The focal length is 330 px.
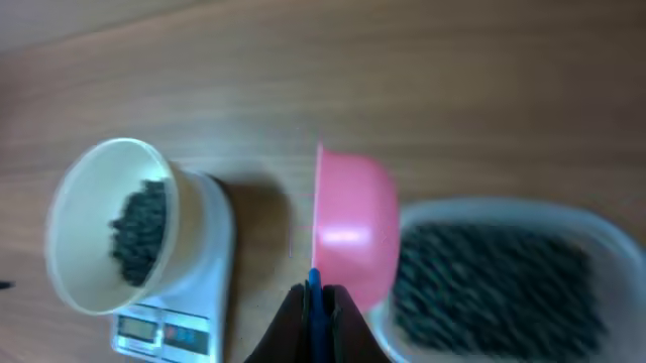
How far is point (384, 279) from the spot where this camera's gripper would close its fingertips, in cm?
4.2

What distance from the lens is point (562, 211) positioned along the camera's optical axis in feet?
0.68

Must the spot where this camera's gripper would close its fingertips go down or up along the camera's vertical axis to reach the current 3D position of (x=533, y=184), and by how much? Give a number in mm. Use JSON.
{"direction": "up", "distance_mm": 32}

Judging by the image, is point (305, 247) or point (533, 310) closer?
point (533, 310)

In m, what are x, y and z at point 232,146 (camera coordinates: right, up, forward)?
(-0.106, 0.042, 0.401)

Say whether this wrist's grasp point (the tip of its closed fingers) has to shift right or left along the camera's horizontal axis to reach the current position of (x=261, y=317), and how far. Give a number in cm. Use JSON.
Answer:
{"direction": "left", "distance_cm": 6.0}

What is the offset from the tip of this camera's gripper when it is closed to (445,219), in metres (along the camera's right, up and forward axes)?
(0.094, 0.006, 0.148)

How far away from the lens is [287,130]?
376 millimetres

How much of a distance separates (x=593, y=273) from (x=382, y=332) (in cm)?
15.0

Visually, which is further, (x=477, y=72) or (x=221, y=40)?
(x=221, y=40)

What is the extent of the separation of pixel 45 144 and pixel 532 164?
0.70 metres

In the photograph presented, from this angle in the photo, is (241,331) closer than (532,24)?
No

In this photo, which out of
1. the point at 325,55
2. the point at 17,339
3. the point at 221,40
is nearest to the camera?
the point at 325,55

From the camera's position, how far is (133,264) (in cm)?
34.9

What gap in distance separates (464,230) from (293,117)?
22.1 centimetres

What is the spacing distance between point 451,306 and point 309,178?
0.18m

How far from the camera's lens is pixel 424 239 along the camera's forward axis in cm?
25.0

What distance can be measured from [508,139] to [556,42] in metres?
0.10

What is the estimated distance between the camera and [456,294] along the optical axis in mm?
239

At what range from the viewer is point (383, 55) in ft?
1.15

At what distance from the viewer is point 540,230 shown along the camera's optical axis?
0.23 m

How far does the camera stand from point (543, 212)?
0.21 meters

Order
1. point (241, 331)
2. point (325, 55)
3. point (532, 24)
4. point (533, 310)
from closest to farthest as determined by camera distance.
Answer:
point (533, 310) → point (532, 24) → point (241, 331) → point (325, 55)

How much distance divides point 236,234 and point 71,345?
11.65 inches

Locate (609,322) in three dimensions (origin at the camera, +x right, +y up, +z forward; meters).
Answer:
(0.188, -0.092, 0.210)

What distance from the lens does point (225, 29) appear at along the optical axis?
44.4 centimetres

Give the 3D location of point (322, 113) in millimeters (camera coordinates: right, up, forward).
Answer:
(3, 75, 363)
